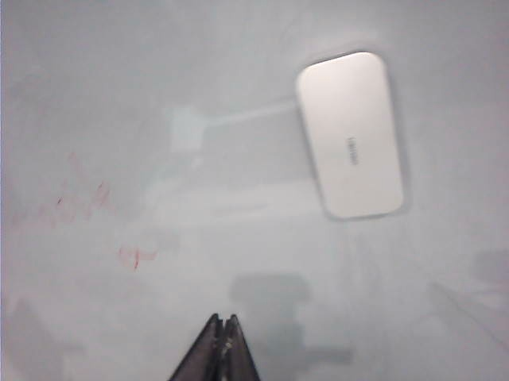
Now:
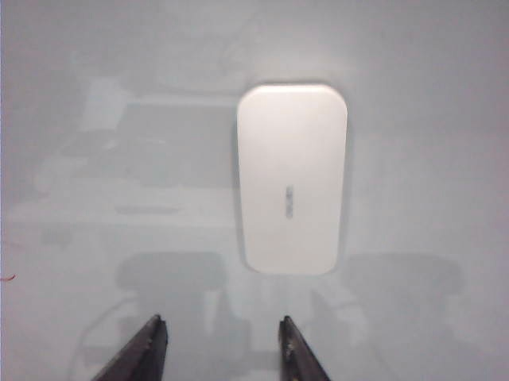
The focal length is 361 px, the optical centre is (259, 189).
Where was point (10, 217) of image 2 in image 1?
[148, 206]
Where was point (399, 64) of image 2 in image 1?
[423, 19]
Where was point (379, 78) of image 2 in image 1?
[409, 34]
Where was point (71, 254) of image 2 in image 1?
[194, 229]
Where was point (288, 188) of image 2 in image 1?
[349, 139]
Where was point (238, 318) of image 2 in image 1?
[330, 265]
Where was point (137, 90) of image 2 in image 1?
[223, 91]
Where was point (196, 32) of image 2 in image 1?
[259, 37]
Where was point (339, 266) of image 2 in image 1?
[409, 203]
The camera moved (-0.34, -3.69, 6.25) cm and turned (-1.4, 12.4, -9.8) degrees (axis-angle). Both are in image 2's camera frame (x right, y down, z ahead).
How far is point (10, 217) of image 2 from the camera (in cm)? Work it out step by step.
In image 1: (148, 206)
Lens distortion: small
With the camera's turn undone = (148, 206) rotated by (1.4, -12.4, 9.8) degrees = (55, 170)
Disparity in y = 170 - 217 = -47 px
Pixels from centre = 170 - 189 = -19 px
Depth = (focal length · move down - pixels from centre · move ahead) / disparity = (361 · (-3.69) - (-19) · 6.25) / (-47) = (-1332.09 - (-118.75)) / (-47) = -1213.34 / (-47) = 25.8 cm
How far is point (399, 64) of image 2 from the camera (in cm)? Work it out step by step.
In image 1: (423, 19)
Lens distortion: small
With the camera's turn undone = (423, 19) rotated by (1.4, -12.4, 9.8) degrees = (362, 44)
Disparity in x = 362 - 399 = -37 px
Pixels from centre = 362 - 259 = 103 px
Depth = (focal length · move right - pixels from centre · move ahead) / disparity = (361 · (-0.34) - 103 · 6.25) / (-37) = (-122.74 - 643.75) / (-37) = -766.49 / (-37) = 20.7 cm
